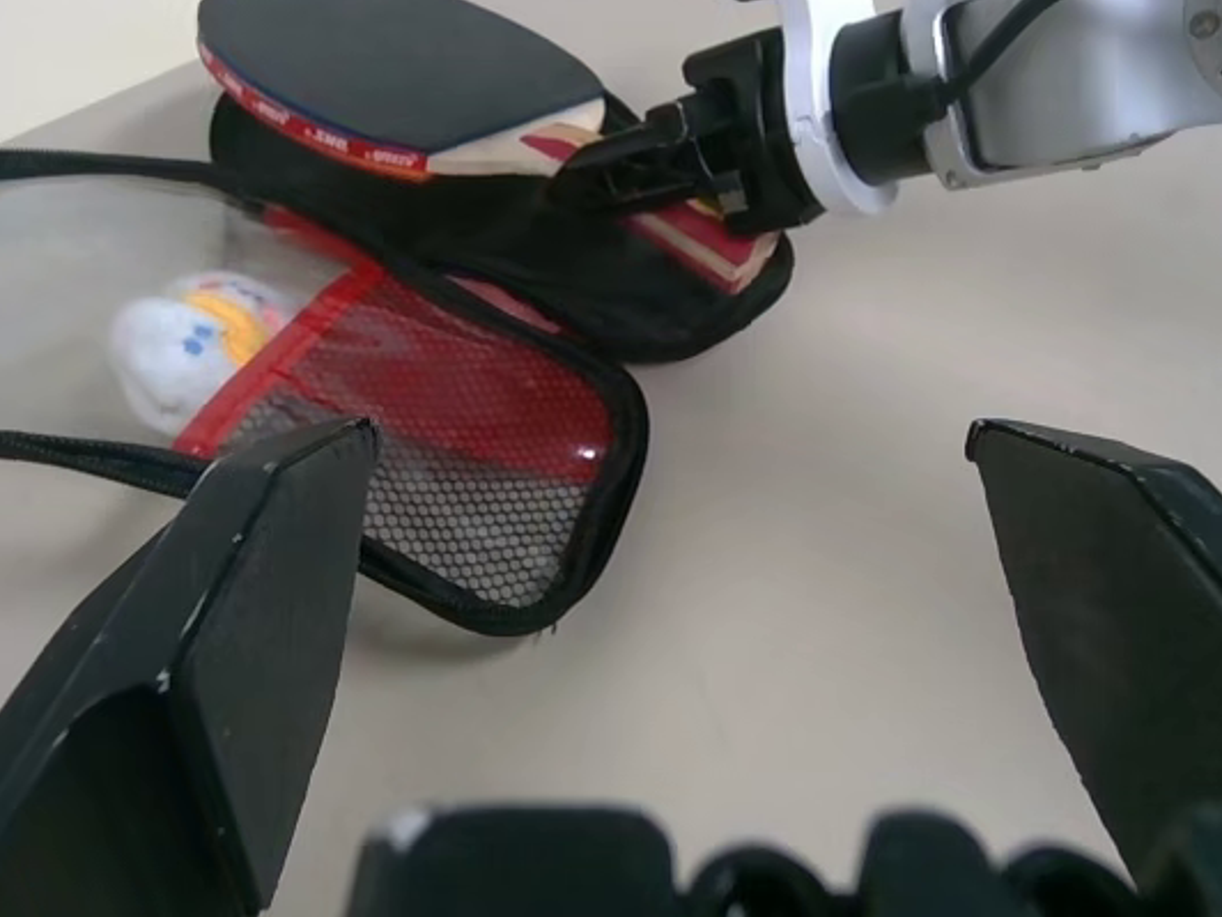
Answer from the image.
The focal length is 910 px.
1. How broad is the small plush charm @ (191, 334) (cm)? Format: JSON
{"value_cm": 5.2}
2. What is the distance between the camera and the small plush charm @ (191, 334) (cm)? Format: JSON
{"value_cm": 25.9}
